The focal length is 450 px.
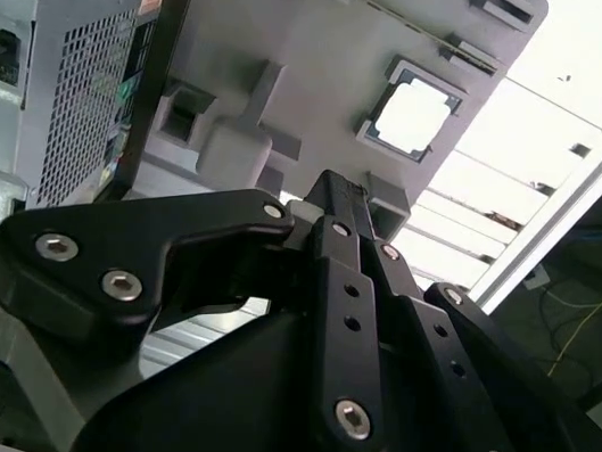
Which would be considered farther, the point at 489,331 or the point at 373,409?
the point at 489,331

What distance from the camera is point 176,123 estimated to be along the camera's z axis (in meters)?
0.320

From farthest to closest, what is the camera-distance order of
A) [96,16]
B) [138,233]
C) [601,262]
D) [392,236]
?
[601,262] → [392,236] → [96,16] → [138,233]

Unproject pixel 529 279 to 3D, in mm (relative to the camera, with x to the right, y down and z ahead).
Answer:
(699, 163, 1362)

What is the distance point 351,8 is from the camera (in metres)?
0.297

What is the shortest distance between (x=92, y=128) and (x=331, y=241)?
21.2cm

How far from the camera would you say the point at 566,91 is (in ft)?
1.069

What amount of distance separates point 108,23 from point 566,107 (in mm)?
315

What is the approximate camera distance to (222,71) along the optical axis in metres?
0.323

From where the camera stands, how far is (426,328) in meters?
0.091

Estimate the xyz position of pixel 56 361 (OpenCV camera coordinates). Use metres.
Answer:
(-0.036, 0.020, 0.067)

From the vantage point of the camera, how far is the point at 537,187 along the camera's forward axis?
36.8cm

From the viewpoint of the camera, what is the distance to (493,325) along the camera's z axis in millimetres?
111

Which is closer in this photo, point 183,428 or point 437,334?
point 183,428

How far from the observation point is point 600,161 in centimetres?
35.0

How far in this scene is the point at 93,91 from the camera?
244mm

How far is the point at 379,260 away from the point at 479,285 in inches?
13.44

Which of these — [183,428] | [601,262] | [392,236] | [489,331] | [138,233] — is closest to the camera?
[183,428]

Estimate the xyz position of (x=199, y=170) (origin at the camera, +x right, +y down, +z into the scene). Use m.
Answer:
(-0.047, -0.026, 0.212)

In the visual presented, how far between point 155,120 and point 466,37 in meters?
0.219

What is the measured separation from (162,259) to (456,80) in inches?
11.57

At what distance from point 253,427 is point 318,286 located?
34mm
